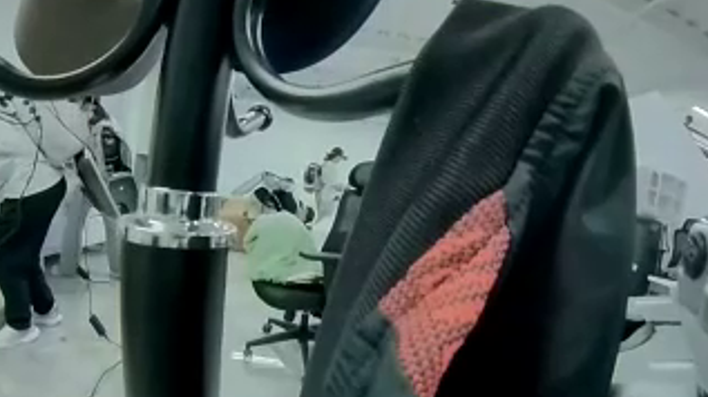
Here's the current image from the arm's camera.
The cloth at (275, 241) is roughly 41.0 centimetres across.
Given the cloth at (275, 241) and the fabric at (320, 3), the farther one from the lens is the cloth.
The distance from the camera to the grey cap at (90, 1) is 15.0 centimetres.
